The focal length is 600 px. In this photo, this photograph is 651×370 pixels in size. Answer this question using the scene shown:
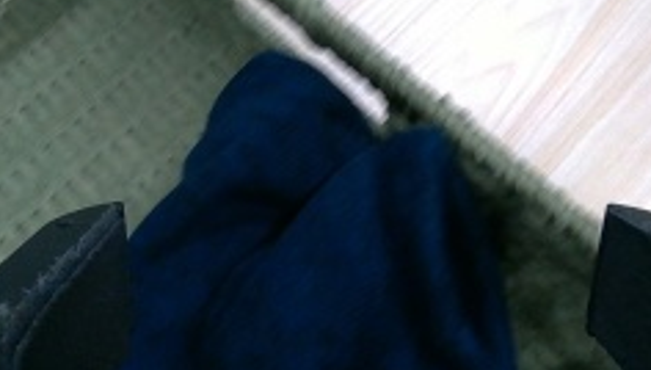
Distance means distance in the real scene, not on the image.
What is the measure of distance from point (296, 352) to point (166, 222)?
0.165 feet

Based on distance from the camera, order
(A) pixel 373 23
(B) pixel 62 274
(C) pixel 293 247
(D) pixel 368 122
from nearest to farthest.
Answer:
1. (B) pixel 62 274
2. (C) pixel 293 247
3. (D) pixel 368 122
4. (A) pixel 373 23

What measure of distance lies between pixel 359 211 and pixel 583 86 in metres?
0.187

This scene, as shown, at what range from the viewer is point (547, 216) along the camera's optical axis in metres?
0.152

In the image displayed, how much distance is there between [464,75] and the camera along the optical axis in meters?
0.297

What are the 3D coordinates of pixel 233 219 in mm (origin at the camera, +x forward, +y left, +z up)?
(162, 25, -9)

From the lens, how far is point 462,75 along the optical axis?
0.297 m

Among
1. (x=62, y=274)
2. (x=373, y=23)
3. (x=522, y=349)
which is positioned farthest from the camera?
(x=373, y=23)

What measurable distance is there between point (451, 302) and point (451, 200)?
26 mm

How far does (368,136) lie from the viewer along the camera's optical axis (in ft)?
0.619

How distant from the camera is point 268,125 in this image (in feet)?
0.549

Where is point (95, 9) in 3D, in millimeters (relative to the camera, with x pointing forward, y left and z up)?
(324, 126, 95)

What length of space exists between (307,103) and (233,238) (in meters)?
0.047

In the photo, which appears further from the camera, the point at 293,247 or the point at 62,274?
the point at 293,247

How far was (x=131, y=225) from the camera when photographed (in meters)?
0.279

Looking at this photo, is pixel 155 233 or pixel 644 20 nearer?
pixel 155 233

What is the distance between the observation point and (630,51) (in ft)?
0.967

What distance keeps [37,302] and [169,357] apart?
0.256 feet

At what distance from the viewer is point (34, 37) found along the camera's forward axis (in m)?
0.322

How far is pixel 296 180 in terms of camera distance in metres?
0.167

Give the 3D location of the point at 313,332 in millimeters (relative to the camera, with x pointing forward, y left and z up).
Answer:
(141, 3, -35)

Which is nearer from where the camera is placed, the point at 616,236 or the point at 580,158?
the point at 616,236

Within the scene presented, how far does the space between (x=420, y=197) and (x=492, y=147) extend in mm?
24
